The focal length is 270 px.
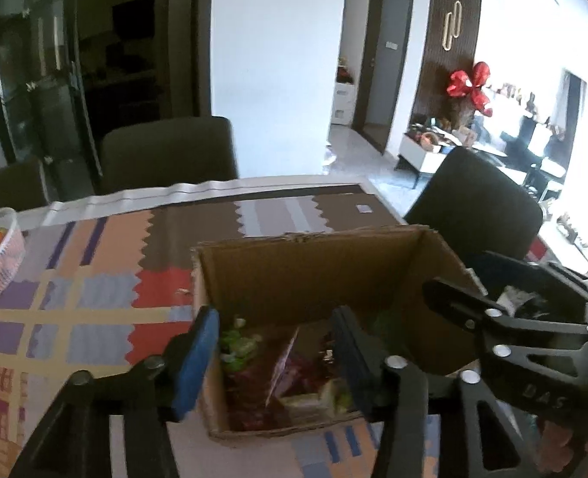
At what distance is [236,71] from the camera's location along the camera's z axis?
3.325ft

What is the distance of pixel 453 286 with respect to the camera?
0.412 ft

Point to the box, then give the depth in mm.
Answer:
[320, 279], 262 mm

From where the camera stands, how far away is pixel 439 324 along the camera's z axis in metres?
0.24

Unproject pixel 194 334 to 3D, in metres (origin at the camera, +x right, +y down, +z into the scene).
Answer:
(-0.038, 0.037, 0.093)

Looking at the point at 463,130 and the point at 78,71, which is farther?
the point at 463,130

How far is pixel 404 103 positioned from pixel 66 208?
8.733ft

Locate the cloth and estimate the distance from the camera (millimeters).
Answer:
[75,296], 297 millimeters

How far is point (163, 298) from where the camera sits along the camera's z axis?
32.6 centimetres

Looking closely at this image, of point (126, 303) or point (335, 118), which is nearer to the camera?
point (126, 303)

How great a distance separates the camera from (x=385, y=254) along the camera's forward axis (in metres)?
0.26

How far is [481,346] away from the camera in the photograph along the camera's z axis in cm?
8.3

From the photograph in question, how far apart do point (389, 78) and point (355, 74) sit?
1.539ft

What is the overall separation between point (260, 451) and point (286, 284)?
0.587 ft

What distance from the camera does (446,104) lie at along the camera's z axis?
2056 mm

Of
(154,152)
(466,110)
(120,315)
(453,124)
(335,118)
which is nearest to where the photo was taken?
(120,315)

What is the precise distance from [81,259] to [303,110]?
1192 millimetres

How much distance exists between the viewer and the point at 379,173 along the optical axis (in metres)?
2.39

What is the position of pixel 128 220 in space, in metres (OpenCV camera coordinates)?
(-0.318, -0.037, 0.438)
